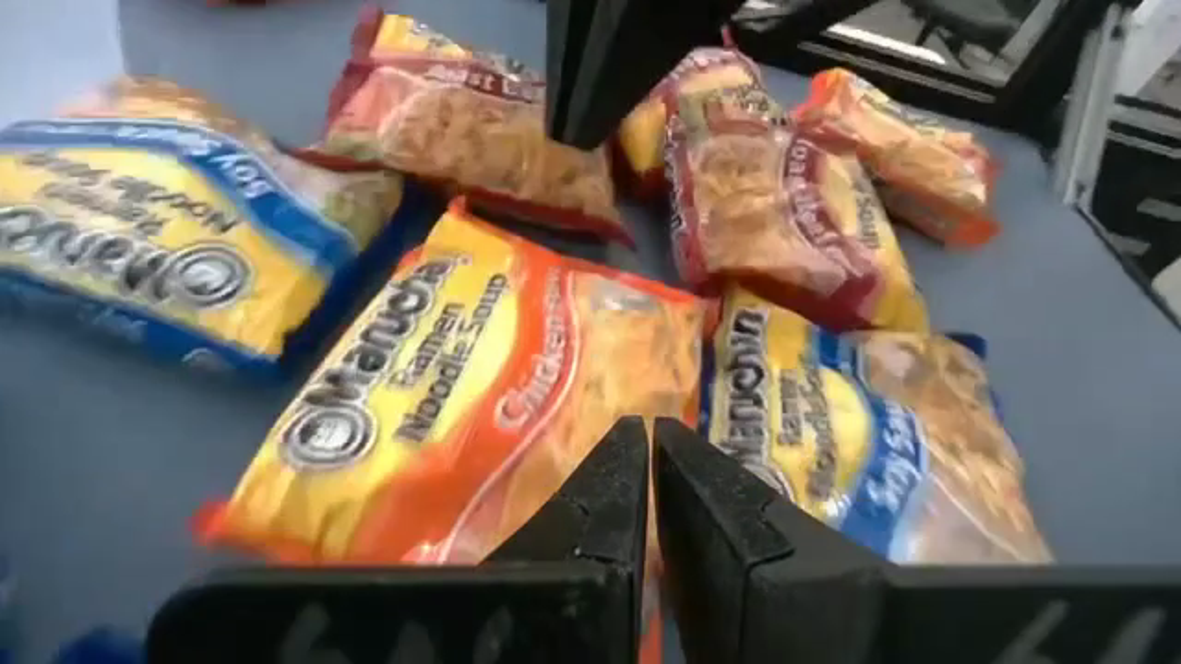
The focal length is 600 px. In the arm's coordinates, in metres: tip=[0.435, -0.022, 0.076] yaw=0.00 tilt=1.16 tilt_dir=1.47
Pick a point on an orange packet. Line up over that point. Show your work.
Orange packet: at (484, 391)
Where the gripper would land: (565, 609)
Offset right in the picture ≈ -0.032 m
Offset up in the picture ≈ 0.040 m
Picture right, in the arm's axes = (cos(yaw), sin(yaw)) = (cos(0.00), sin(0.00)) = (1.000, 0.000)
Picture up, in the arm's axes = (-sin(yaw), cos(yaw)) = (0.000, 1.000)
Move = offset right * picture right + offset up * picture up = -0.032 * (1.000, 0.000) + 0.040 * (0.000, 1.000) = (-0.032, 0.040) m
New position = tip + move = (0.435, -0.022) + (-0.032, 0.040) = (0.403, 0.018) m
Length of the move = sqrt((-0.032)^2 + 0.040^2) = 0.051 m
Lined up already (within 0.02 m)? 0.051 >= 0.02, so no
